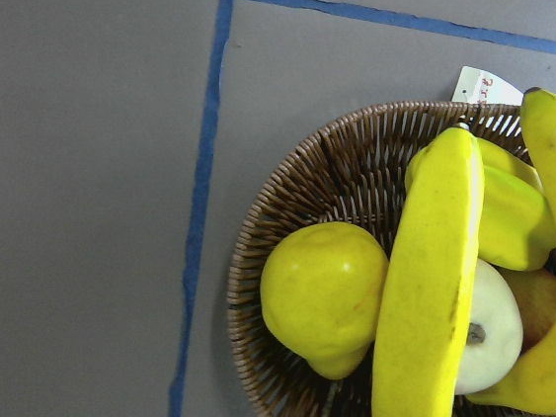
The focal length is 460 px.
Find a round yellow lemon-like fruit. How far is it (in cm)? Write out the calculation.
Position in the image: (323, 276)
Edges: (308, 360), (333, 221)
Size in pixels = √((333 − 308)² + (360 − 221)²) = 141 px
Actual size ≈ 7.3 cm
Depth = focal length × actual size / size in pixels = 460 × 7.3 / 141 = 23.8 cm
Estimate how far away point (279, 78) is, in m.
0.30
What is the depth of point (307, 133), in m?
0.30
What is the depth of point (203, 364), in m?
0.28
